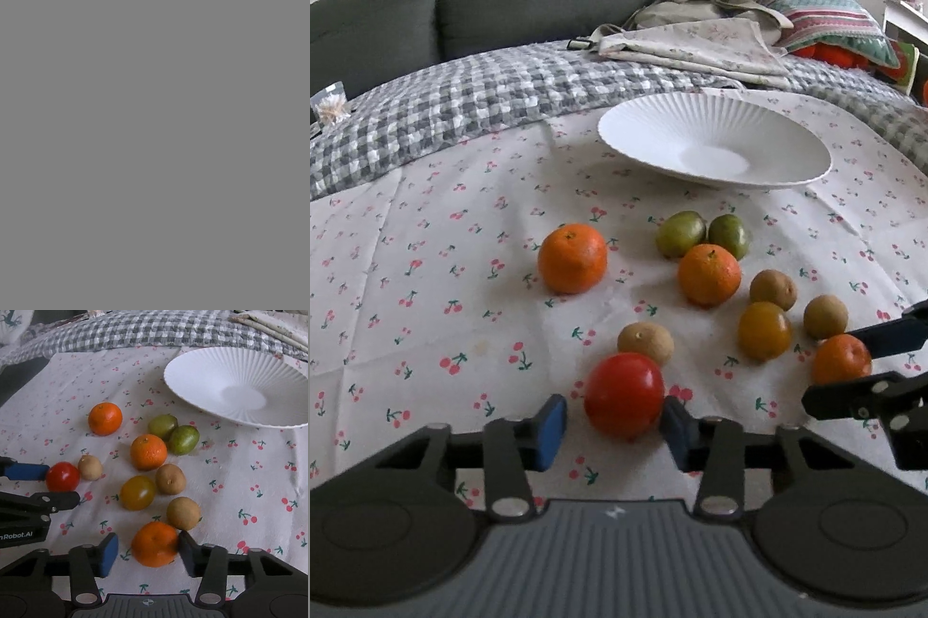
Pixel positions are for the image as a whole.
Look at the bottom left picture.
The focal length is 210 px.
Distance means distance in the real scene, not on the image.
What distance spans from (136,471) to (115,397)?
6.01 inches

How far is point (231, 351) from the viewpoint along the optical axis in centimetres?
30.3

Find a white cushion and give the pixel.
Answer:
(11, 317)

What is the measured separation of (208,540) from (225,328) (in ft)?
1.44

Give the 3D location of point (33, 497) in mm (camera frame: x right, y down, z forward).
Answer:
(-93, 25, 144)

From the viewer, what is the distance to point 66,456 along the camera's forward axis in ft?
0.81

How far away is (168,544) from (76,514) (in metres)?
0.10

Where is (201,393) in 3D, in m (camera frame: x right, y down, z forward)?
(0.060, -0.091, 0.257)

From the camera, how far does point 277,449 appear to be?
0.677 feet

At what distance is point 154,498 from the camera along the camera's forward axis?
0.19m

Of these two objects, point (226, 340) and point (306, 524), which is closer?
point (306, 524)

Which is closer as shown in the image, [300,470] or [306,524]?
[306,524]

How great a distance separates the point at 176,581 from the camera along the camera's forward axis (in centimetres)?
14.0

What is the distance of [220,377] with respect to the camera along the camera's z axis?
0.29 meters

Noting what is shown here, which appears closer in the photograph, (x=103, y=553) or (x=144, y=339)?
(x=103, y=553)

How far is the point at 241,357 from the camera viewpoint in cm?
29.7

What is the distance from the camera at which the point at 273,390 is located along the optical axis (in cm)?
26.0

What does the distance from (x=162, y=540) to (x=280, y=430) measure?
0.644 ft
